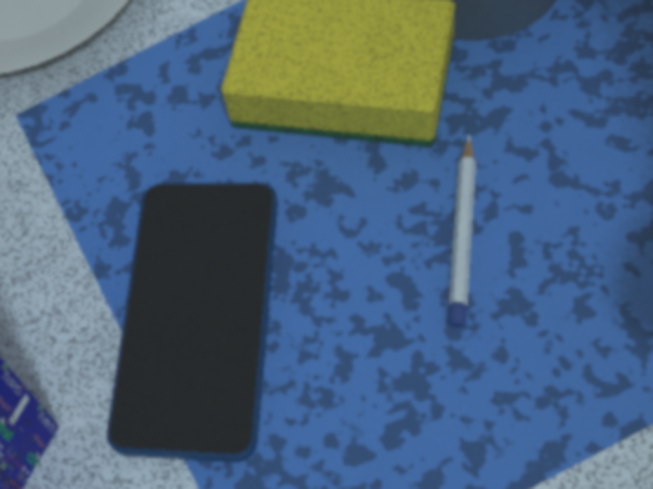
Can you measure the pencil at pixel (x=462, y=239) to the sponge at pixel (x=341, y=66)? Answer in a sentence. Measured point to point, the pencil at pixel (x=462, y=239) and the sponge at pixel (x=341, y=66) are 0.108 meters apart.
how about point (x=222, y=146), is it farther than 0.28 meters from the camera Yes
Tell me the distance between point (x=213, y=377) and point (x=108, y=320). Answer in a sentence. The actual distance between point (x=213, y=377) and point (x=108, y=320) is close to 0.068 meters.
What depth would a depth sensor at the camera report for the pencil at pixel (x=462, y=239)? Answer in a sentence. From where the picture was taken, the pencil at pixel (x=462, y=239) is about 0.544 meters away.
